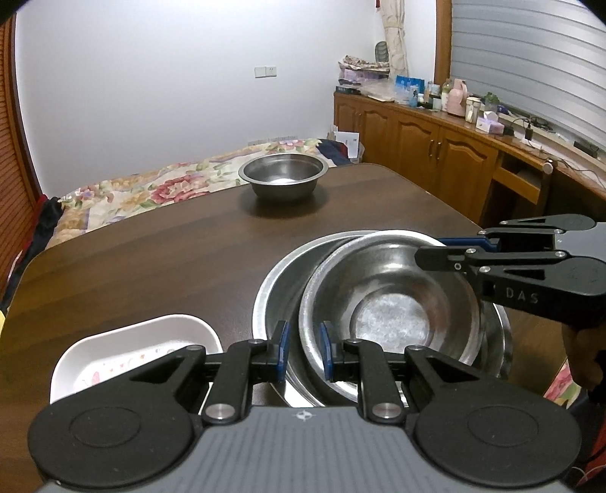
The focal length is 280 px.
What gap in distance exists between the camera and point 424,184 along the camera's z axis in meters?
1.512

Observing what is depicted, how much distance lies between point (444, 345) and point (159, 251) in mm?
313

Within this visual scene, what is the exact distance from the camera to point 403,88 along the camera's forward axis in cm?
160.1

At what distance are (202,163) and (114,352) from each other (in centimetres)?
129.1

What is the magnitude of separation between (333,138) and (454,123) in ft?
3.537

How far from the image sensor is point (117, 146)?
62.35 inches

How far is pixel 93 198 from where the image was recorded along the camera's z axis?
3.251 ft

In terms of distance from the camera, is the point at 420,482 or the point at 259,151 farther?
the point at 259,151

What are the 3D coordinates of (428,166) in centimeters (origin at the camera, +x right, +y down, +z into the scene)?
(69.7, -55.0, 143.2)

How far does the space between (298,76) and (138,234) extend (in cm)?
208.9

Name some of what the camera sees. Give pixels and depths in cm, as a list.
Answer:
- white rectangular dish (129, 349): 18.4 cm
- floral cover (159, 186): 110.2 cm
- larger steel bowl (280, 288): 17.8 cm
- smaller steel bowl (394, 303): 19.8 cm
- dark wooden table (152, 258): 29.9 cm

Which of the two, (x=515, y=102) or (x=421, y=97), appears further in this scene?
(x=421, y=97)

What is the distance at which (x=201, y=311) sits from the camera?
23.9cm

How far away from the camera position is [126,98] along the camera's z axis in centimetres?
141.1

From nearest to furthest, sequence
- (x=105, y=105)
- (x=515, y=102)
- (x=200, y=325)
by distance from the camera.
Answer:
(x=200, y=325) → (x=515, y=102) → (x=105, y=105)

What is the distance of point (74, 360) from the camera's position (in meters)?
0.155

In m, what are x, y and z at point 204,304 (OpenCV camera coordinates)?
(-0.093, 0.038, 0.246)

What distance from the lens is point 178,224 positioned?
0.354 meters
